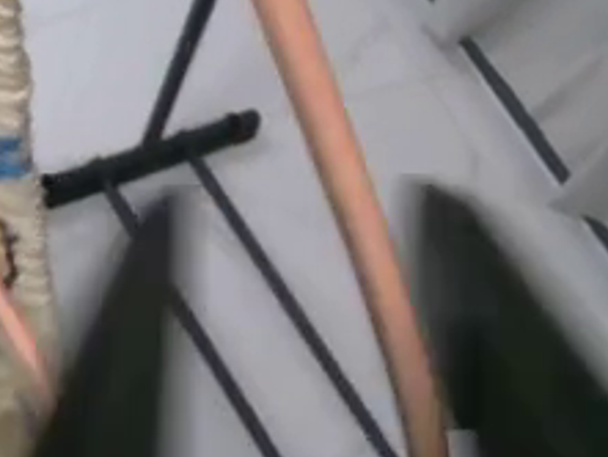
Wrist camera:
- the point at [546, 265] depth from viewpoint: 1.45 m.
- the point at [471, 45] or the point at [215, 150] farther away: The point at [471, 45].
- camera depth of the point at [587, 122]: 1.50 m.
